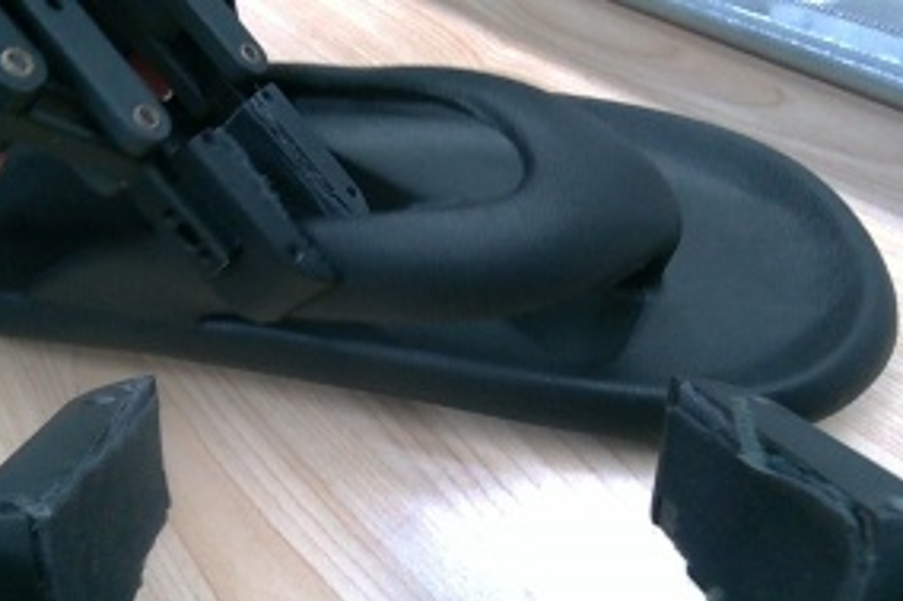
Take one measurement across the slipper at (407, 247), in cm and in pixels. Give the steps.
Physical size ≈ 7.9 cm
Edges: (383, 393), (437, 70)
Apparent size = √((437 − 383)² + (393 − 70)²) = 327 px
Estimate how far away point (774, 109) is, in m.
0.223
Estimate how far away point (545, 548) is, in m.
0.159
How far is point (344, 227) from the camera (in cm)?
14.5
